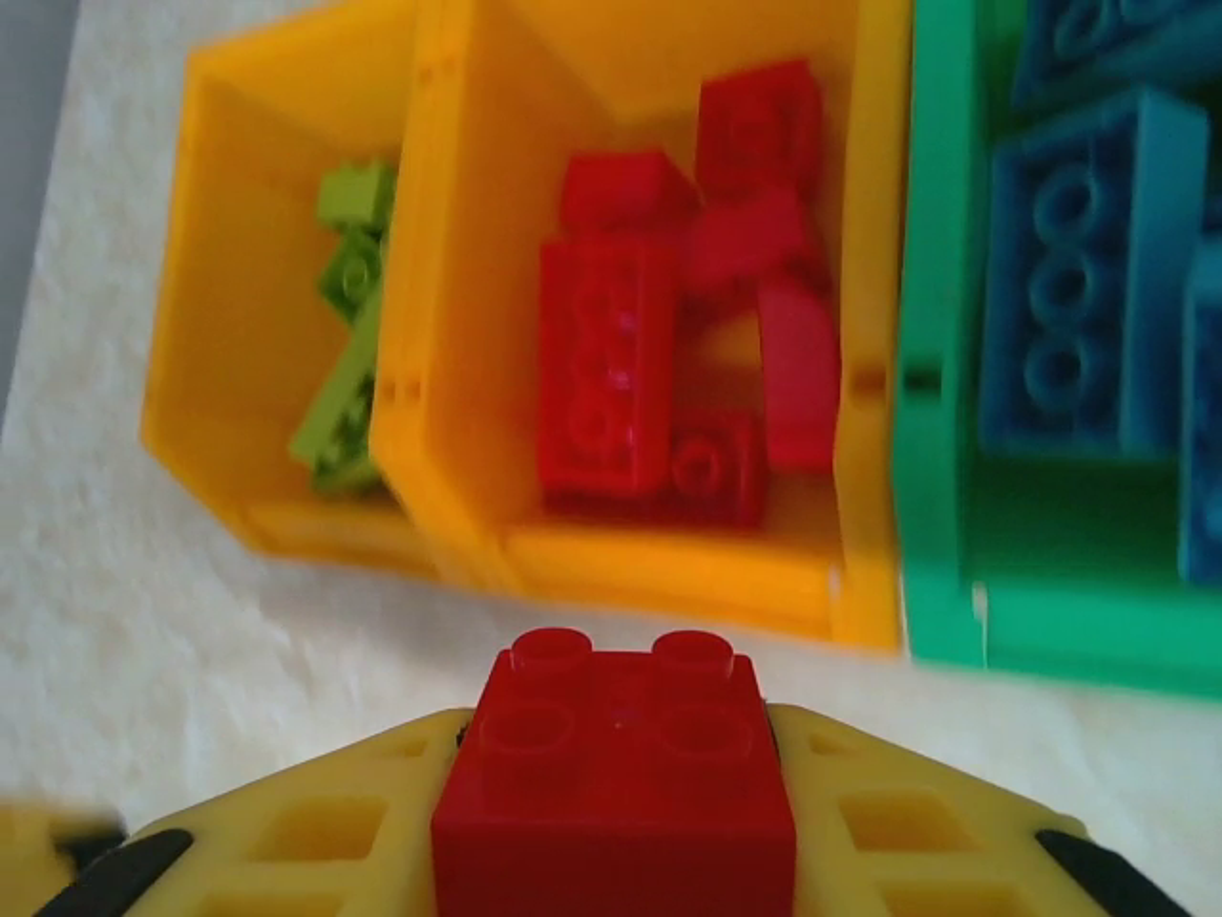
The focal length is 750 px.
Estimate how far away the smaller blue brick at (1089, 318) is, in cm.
14.2
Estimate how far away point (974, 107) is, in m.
0.138
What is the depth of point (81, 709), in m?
0.396
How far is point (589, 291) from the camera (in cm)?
19.8
